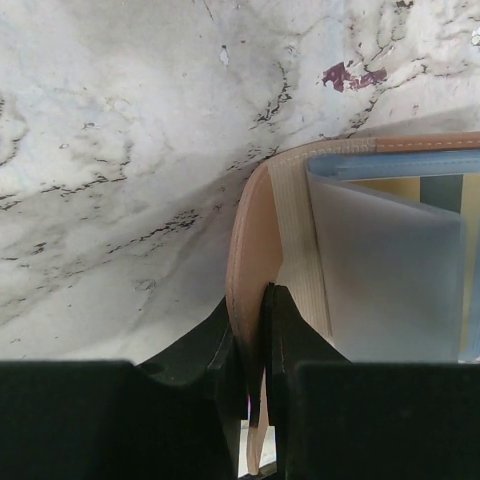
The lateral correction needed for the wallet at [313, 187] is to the right.
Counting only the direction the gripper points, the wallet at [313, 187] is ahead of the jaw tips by 2cm.
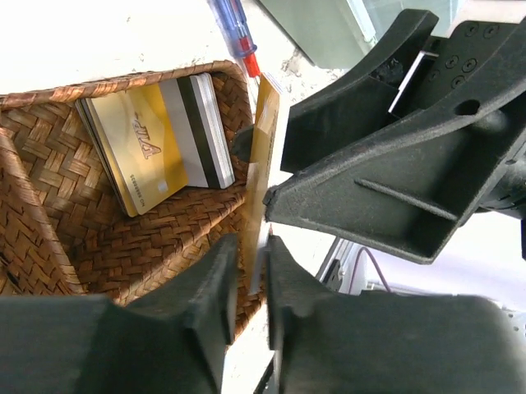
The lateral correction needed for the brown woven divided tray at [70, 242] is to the left.
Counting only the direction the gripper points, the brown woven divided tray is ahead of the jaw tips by 3cm.
